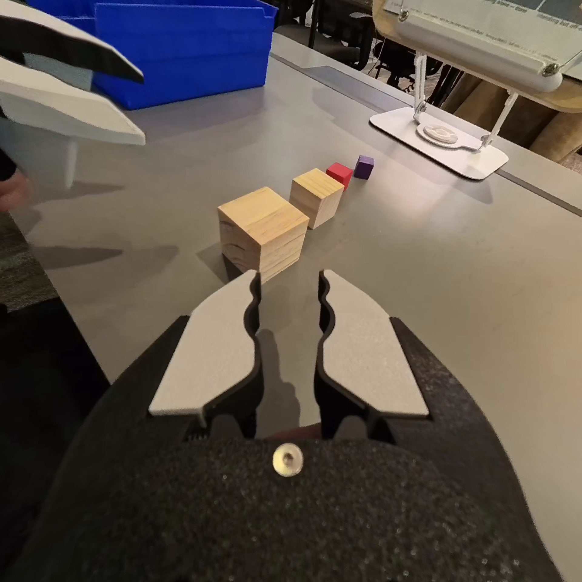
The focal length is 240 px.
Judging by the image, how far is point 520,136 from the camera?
120.5 cm

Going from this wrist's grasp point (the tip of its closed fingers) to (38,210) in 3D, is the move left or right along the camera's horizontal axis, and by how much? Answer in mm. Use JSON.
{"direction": "left", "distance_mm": 228}

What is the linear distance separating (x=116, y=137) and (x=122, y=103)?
311mm

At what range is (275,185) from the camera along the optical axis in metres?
0.297

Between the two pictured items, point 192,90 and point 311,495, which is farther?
point 192,90

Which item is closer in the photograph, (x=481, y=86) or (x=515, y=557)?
(x=515, y=557)

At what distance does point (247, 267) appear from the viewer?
204 mm

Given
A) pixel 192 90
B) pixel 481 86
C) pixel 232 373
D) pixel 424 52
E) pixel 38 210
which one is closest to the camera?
pixel 232 373

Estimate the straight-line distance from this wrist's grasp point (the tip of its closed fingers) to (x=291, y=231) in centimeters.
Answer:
5.6

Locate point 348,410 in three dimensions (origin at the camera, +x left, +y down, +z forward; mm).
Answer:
(-16, 33, 68)

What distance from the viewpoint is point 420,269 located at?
0.251 m

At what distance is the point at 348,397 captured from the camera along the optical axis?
6.5cm

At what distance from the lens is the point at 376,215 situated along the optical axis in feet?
0.961

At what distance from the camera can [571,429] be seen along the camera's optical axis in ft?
0.584

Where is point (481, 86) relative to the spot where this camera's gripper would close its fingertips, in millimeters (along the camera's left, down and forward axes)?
(-912, -968, 1023)

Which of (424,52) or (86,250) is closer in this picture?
(86,250)

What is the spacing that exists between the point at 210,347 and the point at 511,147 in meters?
0.682

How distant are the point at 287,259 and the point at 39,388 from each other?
285mm

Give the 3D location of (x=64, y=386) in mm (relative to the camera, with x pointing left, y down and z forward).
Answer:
(237, 99, 255)

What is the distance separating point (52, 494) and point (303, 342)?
151 mm

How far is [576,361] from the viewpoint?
0.701 ft

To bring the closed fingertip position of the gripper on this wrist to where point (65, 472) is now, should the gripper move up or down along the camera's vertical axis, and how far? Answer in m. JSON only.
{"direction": "down", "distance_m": 0.047}

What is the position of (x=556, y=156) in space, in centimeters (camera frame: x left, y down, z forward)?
(-116.9, -59.3, 107.4)

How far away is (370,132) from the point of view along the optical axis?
0.427m

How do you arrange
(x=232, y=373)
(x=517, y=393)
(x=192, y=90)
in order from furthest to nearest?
1. (x=192, y=90)
2. (x=517, y=393)
3. (x=232, y=373)

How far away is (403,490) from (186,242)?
23.0 centimetres

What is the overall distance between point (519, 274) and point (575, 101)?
0.196m
